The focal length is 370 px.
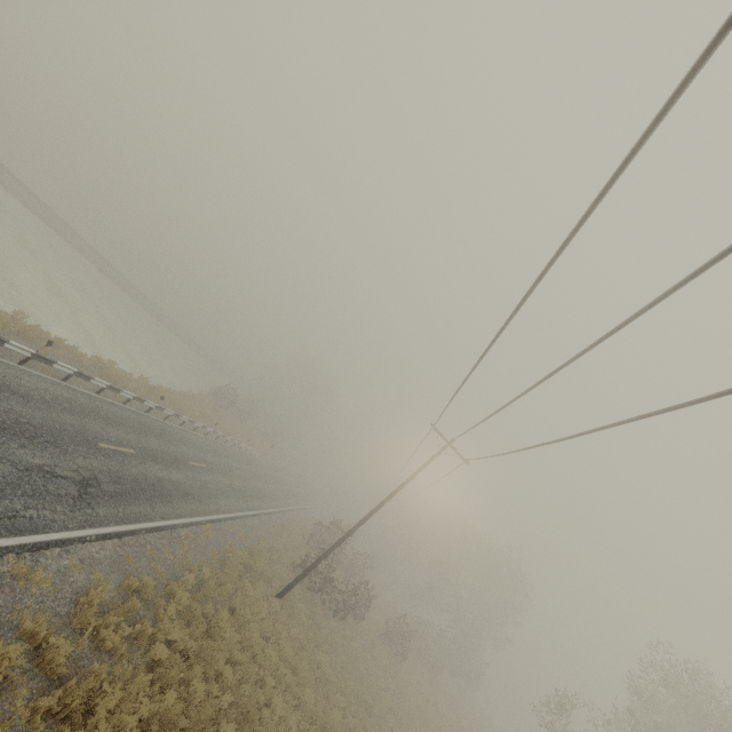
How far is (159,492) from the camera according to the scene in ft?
50.2

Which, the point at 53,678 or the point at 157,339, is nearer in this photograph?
the point at 53,678

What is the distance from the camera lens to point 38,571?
26.3 ft

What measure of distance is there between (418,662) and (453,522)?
20506 millimetres

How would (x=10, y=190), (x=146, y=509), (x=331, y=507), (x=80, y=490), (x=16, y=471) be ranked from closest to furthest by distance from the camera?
(x=16, y=471)
(x=80, y=490)
(x=146, y=509)
(x=10, y=190)
(x=331, y=507)

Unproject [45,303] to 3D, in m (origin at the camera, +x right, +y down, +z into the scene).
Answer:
(-19.52, -3.79, 22.27)

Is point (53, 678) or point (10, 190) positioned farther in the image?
point (10, 190)

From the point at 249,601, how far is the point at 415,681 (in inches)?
885

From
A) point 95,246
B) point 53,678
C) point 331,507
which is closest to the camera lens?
point 53,678

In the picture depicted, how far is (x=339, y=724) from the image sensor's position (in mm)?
13492

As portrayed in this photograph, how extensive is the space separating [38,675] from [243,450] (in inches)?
1257

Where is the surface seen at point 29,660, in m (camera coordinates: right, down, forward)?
(-6.28, 5.49, 6.82)

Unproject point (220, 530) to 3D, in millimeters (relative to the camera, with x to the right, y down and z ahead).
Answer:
(-7352, 8275, 18453)

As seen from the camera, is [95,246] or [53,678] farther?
[95,246]

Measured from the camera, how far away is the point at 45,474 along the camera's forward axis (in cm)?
1029

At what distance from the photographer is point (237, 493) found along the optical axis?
80.3ft

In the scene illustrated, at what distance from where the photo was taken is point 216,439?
31469mm

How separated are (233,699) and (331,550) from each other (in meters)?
9.00
